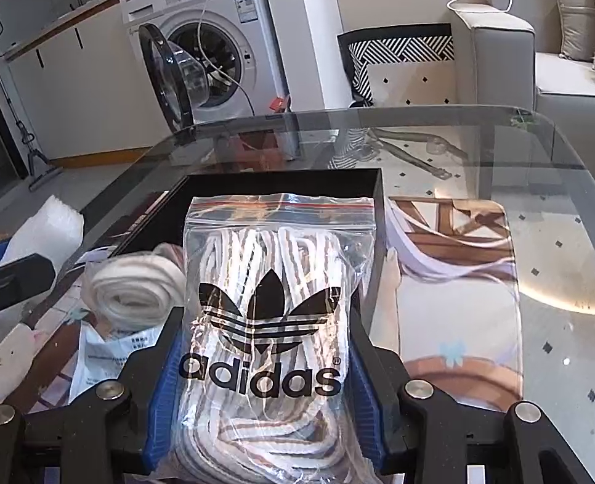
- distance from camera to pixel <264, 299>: 115 mm
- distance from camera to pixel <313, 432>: 94 mm
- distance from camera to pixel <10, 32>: 1592 mm
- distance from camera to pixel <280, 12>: 1135 mm
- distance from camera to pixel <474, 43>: 820 mm
